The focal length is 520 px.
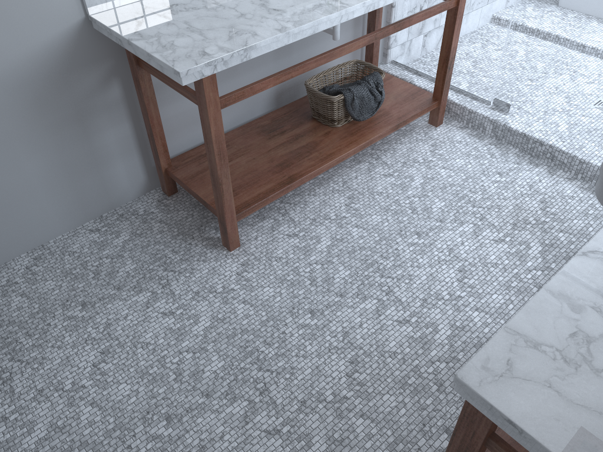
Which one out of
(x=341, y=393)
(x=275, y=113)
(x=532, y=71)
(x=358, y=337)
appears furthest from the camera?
(x=532, y=71)

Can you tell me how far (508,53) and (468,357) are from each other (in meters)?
3.82

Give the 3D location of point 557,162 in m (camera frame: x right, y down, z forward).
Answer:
(1.28, -0.32, 2.60)

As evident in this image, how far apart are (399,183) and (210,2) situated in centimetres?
119

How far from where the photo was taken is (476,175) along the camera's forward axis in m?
2.59

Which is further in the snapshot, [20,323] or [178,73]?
[20,323]

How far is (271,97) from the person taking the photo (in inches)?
110

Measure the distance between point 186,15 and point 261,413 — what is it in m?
1.42

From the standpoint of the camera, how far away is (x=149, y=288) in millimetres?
2102

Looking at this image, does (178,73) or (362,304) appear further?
(362,304)

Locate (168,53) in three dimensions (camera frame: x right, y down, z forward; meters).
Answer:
(-0.43, -0.55, 1.67)

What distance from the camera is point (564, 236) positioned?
2266 mm

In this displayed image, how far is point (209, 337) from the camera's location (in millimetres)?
1922

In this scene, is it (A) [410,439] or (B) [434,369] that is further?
(B) [434,369]

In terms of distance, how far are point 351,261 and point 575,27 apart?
385 cm

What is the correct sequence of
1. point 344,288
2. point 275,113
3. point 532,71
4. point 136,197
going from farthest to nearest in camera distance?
point 532,71 > point 275,113 > point 136,197 > point 344,288

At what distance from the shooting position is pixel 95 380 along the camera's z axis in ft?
5.91

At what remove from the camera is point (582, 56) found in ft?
14.7

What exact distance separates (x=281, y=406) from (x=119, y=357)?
617mm

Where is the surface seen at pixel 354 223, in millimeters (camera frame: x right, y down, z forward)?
(240, -12, 2355)

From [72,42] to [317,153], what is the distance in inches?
44.2

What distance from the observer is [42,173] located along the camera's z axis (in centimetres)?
213

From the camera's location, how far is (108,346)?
190 centimetres
